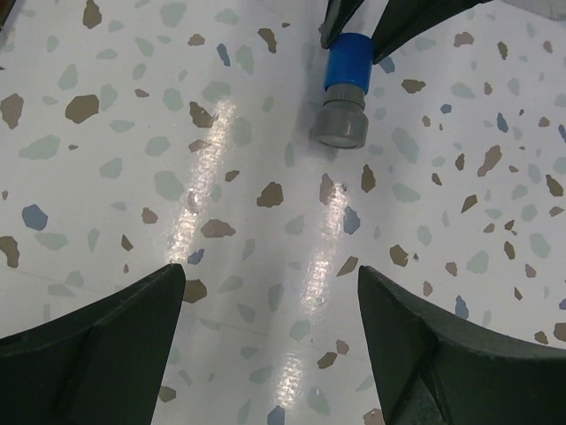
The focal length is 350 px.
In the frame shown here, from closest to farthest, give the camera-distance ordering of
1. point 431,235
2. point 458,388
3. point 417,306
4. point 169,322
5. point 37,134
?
point 458,388 → point 417,306 → point 169,322 → point 37,134 → point 431,235

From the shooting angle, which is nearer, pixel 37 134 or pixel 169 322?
pixel 169 322

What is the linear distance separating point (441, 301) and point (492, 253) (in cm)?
5.5

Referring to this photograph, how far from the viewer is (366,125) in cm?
21.0

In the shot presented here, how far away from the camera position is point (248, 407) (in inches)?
8.26

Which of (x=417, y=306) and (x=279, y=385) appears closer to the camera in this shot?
(x=417, y=306)

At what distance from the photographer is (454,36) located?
0.269m

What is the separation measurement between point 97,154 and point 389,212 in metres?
0.193

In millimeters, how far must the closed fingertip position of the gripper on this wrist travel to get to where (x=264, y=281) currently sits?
74

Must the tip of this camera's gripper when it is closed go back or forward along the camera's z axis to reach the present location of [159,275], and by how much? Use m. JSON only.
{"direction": "back", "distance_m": 0.026}

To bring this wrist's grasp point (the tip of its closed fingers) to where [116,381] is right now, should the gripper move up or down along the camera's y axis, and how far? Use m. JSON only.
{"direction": "down", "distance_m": 0.018}

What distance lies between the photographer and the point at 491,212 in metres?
0.258

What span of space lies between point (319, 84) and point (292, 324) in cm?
16.4

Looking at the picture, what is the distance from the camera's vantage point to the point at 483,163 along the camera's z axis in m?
0.261

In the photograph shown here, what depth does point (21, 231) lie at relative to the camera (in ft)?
0.644

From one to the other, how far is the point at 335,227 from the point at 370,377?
0.101m

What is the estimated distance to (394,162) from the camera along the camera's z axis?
0.810 feet

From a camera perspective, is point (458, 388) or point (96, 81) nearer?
point (458, 388)

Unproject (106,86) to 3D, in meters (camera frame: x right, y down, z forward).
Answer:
(-0.114, -0.081, 0.214)

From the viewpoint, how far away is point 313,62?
0.243 metres

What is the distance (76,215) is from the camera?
20.3 centimetres

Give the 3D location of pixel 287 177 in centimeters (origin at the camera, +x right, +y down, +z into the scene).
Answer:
(-0.1, -2.5, 23.1)

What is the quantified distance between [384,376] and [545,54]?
31.4cm

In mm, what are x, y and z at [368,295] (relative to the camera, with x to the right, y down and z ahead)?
(30, 30, 128)

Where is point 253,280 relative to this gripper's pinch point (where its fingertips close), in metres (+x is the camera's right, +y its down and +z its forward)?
(-0.014, 0.017, 0.071)

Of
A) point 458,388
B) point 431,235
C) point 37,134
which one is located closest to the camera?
point 458,388
